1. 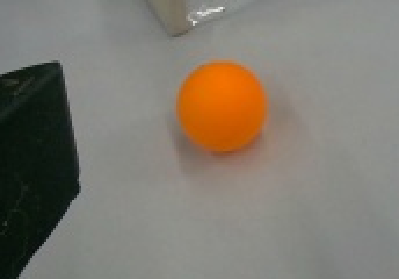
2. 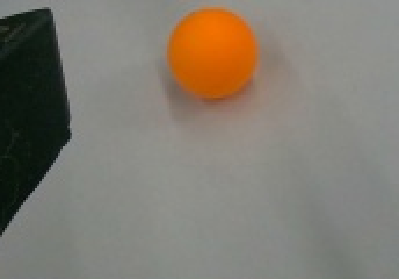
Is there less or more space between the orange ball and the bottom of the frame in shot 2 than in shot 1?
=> more
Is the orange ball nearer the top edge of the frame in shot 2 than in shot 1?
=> yes
